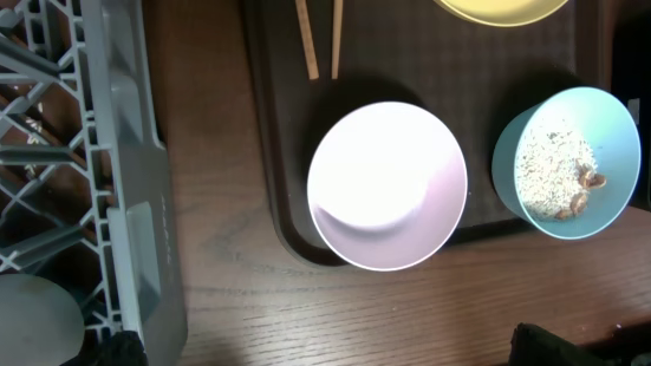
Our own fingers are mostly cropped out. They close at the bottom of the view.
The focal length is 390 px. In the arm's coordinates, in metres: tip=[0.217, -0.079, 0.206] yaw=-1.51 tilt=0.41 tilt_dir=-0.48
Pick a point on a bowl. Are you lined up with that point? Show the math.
Bowl: pixel (585, 105)
Spot straight below the gripper: (260, 225)
Gap right in the picture ≈ 0.263 m
Gap up in the picture ≈ 0.100 m
Picture right, in the arm's axes = (cos(yaw), sin(yaw)) = (cos(-1.51), sin(-1.51)) = (0.061, -0.998)
Picture up, in the arm's axes = (-sin(yaw), cos(yaw)) = (0.998, 0.061)
Move = gap right · picture right + gap up · picture up = 0.263 · (0.061, -0.998) + 0.100 · (0.998, 0.061) = (0.116, -0.256) m
Goal = tip + move = (0.217, -0.079) + (0.116, -0.256) = (0.333, -0.335) m
Distance to move = √(0.116² + (-0.256)²) = 0.281 m
Lined up (within 0.02 m)? 0.281 ≥ 0.02, so no
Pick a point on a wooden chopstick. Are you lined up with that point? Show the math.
Wooden chopstick: pixel (336, 27)
Spot straight below the gripper: (260, 225)
Gap right in the picture ≈ 0.057 m
Gap up in the picture ≈ 0.154 m
Picture right, in the arm's axes = (cos(yaw), sin(yaw)) = (cos(-1.51), sin(-1.51)) = (0.061, -0.998)
Picture up, in the arm's axes = (-sin(yaw), cos(yaw)) = (0.998, 0.061)
Move = gap right · picture right + gap up · picture up = 0.057 · (0.061, -0.998) + 0.154 · (0.998, 0.061) = (0.157, -0.047) m
Goal = tip + move = (0.217, -0.079) + (0.157, -0.047) = (0.374, -0.126) m
Distance to move = √(0.157² + (-0.047)²) = 0.164 m
Lined up (within 0.02 m)? 0.164 ≥ 0.02, so no
